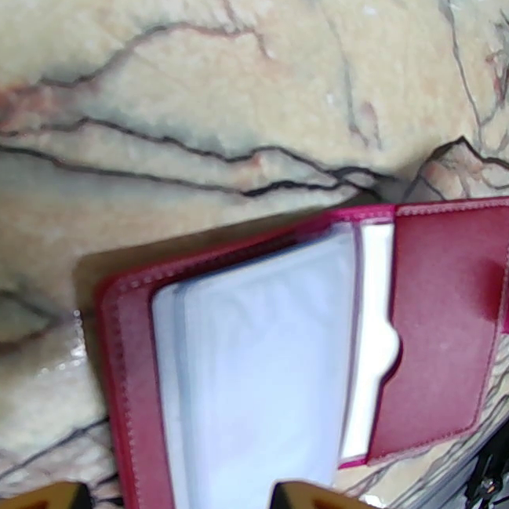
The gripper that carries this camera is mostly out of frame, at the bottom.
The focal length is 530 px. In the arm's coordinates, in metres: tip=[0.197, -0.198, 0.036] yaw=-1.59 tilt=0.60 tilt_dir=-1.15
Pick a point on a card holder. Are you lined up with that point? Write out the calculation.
Card holder: at (447, 328)
Where the gripper would land if lowered straight down: (81, 411)
Error right in the picture: about 0.130 m
Error up in the picture: about -0.003 m
Picture right, in the arm's axes = (cos(yaw), sin(yaw)) = (cos(-1.59), sin(-1.59)) = (-0.019, -1.000)
Picture up, in the arm's axes = (-sin(yaw), cos(yaw)) = (1.000, -0.019)
Move = error right * picture right + error up * picture up = 0.130 * (-0.019, -1.000) + (-0.003) * (1.000, -0.019) = (-0.005, -0.130) m
New position = tip + move = (0.197, -0.198) + (-0.005, -0.130) = (0.192, -0.328) m
Length of the move = sqrt((-0.005)^2 + (-0.130)^2) = 0.130 m
Lined up (within 0.02 m)? 0.130 >= 0.02, so no
